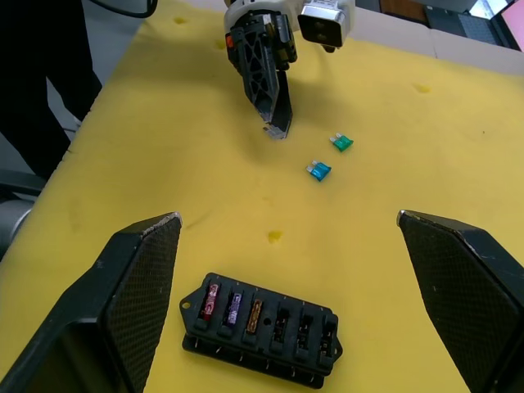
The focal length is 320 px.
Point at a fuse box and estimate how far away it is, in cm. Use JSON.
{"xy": [259, 328], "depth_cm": 18.9}
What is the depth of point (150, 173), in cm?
26.1
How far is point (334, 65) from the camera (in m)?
0.38
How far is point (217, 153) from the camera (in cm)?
28.1
